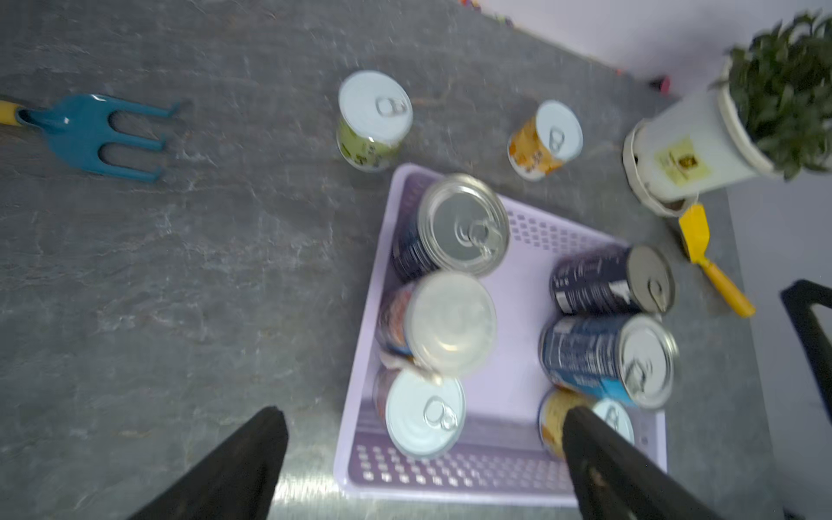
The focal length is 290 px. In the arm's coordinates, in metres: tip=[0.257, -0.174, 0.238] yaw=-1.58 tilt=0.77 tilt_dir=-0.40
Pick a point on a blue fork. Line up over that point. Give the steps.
Blue fork: pixel (73, 123)
Going straight down, the gripper lands at: (355, 367)
Error right in the image ≈ -0.248 m
Error up in the image ≈ 0.198 m
Image right, in the arm's axes = (cos(yaw), sin(yaw)) = (cos(-1.58), sin(-1.58)) = (-0.009, -1.000)
Image up, in the arm's axes = (-sin(yaw), cos(yaw)) = (1.000, -0.009)
Move = error right × image right + error up × image up = -0.248 × (-0.009, -1.000) + 0.198 × (1.000, -0.009) = (0.200, 0.246) m
Goal = tip + move = (0.257, -0.174) + (0.200, 0.246) = (0.457, 0.072) m
Distance to move = √(0.200² + 0.246²) = 0.317 m
Already lined up (within 0.02 m)? 0.317 ≥ 0.02, so no
